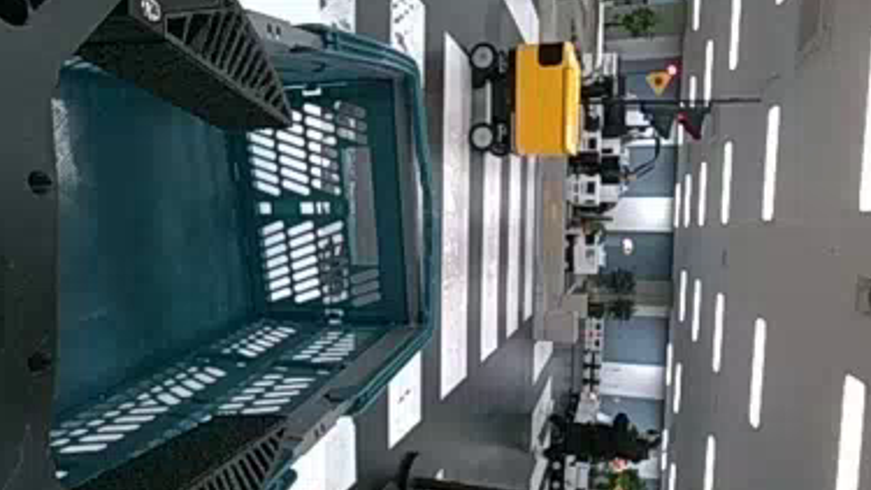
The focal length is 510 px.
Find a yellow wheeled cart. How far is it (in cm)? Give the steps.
Position in the image: (549, 101)
Opposite edges: (524, 45), (524, 154)
Span in the image = 154 - 45 = 109 px
Physical span: about 71.2 cm
Depth = focal length * physical span / span in the image = 510 * 71.2 / 109 = 333.1 cm
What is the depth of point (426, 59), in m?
2.71
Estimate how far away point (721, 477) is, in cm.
712.9
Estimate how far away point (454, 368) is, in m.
3.41
